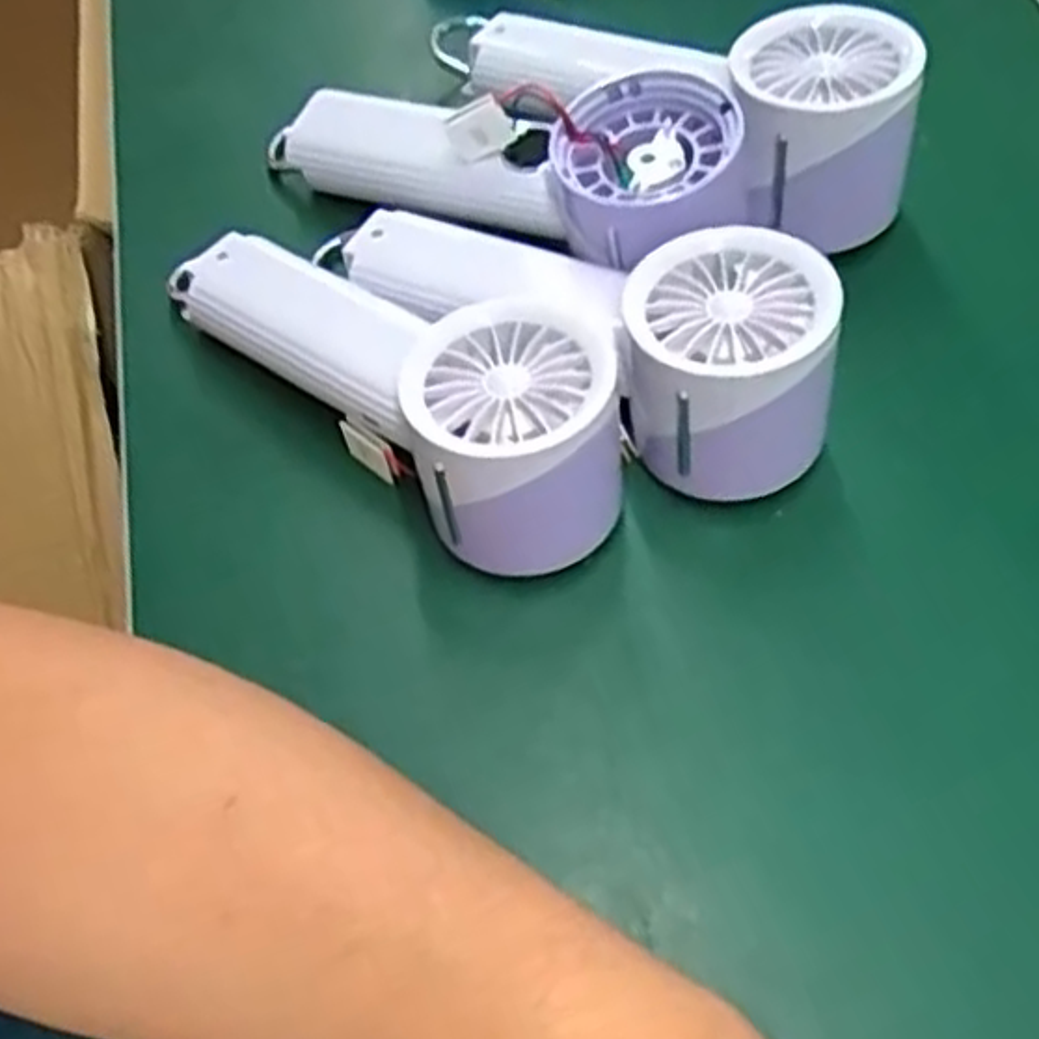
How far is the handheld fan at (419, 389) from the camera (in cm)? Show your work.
Opposite edges: (226, 234), (591, 555)
True span ~ 16.1 cm
Span in pixels = sqrt((591 - 226)**2 + (555 - 234)**2) = 486 px
Focal length ~ 1150 px
Depth = focal length * true span / span in pixels = 1150 * 16.1 / 486 = 38.1 cm
